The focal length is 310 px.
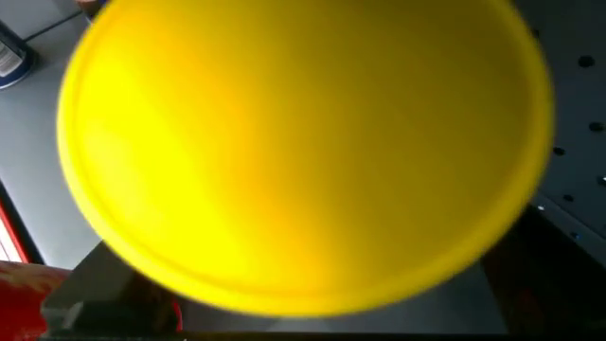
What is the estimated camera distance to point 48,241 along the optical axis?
0.245m

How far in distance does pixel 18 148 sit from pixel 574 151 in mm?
422

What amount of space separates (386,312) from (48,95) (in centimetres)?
37.0

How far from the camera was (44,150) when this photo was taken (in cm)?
28.2

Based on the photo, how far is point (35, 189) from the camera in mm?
265

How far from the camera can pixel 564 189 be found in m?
0.185

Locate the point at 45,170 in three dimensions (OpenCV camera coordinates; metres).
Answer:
(-0.224, 0.000, 0.273)

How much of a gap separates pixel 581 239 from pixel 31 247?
0.395 meters

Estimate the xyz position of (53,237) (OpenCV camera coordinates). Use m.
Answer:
(-0.196, 0.053, 0.246)

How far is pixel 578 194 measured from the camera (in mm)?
181

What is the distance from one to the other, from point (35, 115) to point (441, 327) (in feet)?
1.304

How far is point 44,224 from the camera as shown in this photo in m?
0.251

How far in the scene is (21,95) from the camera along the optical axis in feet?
1.022

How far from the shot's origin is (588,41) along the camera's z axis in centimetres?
13.2

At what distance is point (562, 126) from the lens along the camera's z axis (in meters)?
0.162

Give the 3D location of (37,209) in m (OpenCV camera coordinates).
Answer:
(-0.219, 0.033, 0.257)

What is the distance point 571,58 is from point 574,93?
18 mm

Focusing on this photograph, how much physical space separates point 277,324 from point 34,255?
0.197 metres
